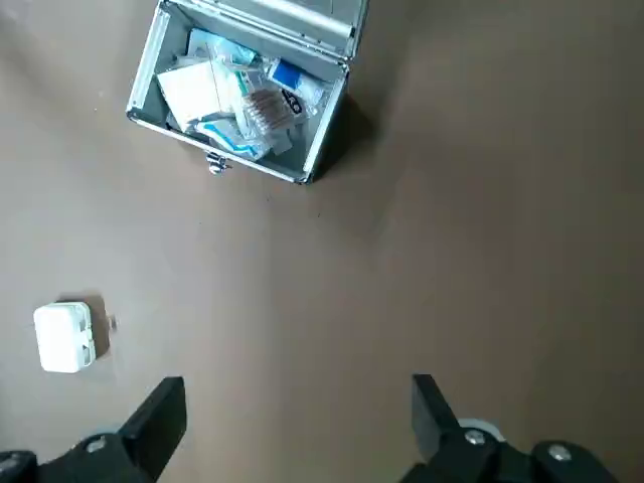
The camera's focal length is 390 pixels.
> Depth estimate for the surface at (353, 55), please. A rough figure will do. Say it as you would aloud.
four hundred sixty-seven millimetres
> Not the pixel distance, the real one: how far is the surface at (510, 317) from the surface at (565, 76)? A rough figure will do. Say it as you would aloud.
three hundred seventy-nine millimetres
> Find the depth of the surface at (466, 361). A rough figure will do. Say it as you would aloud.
six hundred forty-three millimetres
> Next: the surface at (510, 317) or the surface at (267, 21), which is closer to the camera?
the surface at (267, 21)
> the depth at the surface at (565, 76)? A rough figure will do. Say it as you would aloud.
five hundred eighty-one millimetres
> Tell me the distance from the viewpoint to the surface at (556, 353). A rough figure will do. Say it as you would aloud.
six hundred thirty-six millimetres
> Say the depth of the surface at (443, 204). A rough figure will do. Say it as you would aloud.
six hundred eleven millimetres
